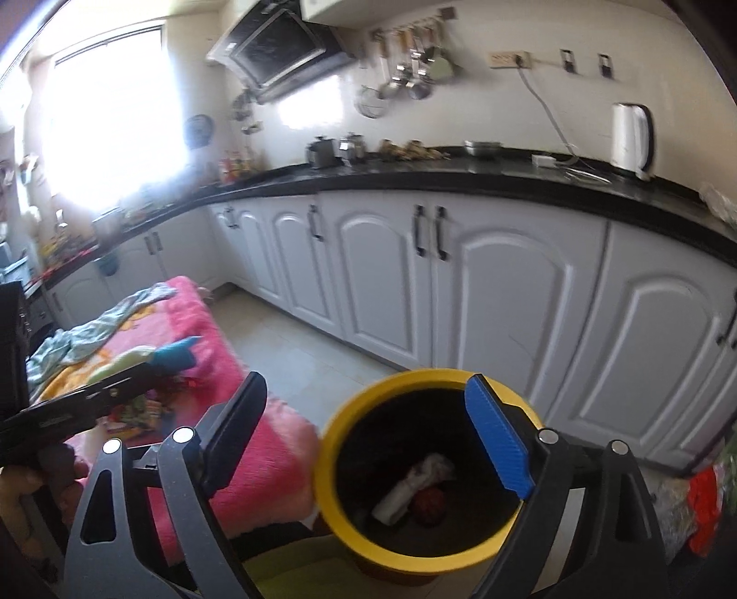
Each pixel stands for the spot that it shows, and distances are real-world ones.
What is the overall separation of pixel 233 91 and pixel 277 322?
81.53 inches

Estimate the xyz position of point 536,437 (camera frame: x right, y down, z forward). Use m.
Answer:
(0.055, 0.044, 0.072)

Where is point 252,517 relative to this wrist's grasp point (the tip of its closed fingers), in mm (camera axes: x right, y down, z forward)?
(-115, 179, 76)

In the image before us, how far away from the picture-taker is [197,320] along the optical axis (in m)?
0.484

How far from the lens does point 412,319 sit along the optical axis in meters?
0.824

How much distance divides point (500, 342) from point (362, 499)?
0.488 metres

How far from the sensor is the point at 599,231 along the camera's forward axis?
368 millimetres

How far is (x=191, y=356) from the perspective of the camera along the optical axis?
335 mm

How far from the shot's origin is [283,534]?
25.0 cm

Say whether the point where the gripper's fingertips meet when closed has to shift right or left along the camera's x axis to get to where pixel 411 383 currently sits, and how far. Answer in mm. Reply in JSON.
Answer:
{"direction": "right", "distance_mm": 62}

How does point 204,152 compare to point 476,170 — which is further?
point 204,152

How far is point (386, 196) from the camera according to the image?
674 mm

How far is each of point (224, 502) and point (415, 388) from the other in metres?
0.286

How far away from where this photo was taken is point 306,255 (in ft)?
3.447

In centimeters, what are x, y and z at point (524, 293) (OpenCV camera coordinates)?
(34.3, -2.1, 54.2)

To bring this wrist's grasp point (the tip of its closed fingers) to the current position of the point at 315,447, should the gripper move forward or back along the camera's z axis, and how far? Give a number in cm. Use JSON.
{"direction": "forward", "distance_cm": 14.7}

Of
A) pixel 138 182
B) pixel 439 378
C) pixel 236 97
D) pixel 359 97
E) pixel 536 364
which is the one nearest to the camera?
pixel 439 378

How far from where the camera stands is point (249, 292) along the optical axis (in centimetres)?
186.4

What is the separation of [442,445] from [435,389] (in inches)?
5.09

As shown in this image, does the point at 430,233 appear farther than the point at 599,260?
Yes

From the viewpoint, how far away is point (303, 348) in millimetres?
1299

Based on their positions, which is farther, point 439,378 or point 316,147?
point 316,147

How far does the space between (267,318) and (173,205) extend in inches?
44.05

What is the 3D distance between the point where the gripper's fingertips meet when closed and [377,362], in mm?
1038

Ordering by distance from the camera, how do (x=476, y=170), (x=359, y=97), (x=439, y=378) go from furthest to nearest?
(x=359, y=97) → (x=476, y=170) → (x=439, y=378)

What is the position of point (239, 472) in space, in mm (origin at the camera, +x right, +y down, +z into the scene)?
(-126, 170, 225)

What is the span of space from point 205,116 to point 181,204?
0.961 metres
